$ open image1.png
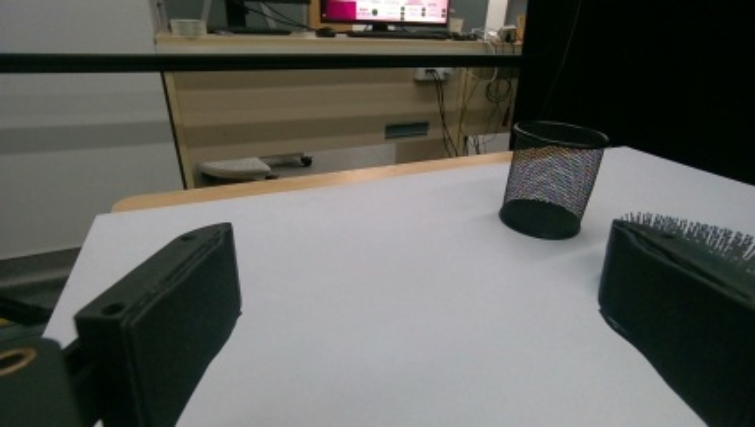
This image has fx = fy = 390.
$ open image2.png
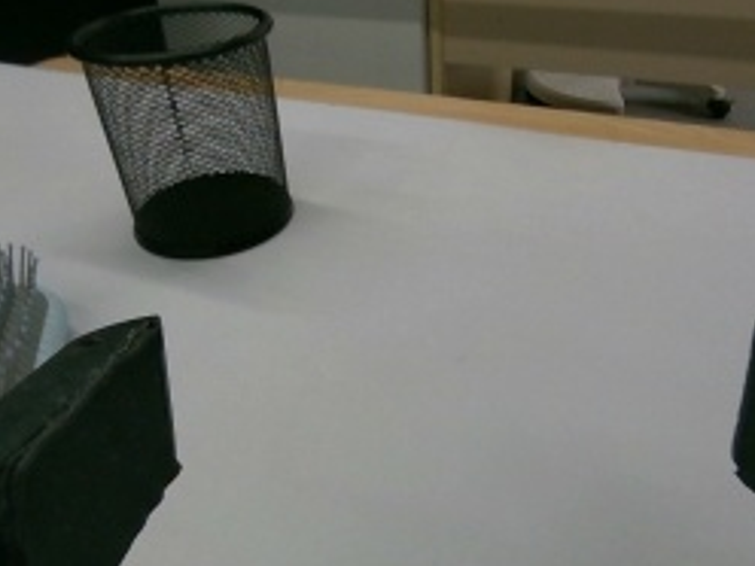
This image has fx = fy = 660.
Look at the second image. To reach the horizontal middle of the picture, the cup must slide right.
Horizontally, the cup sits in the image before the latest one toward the right.
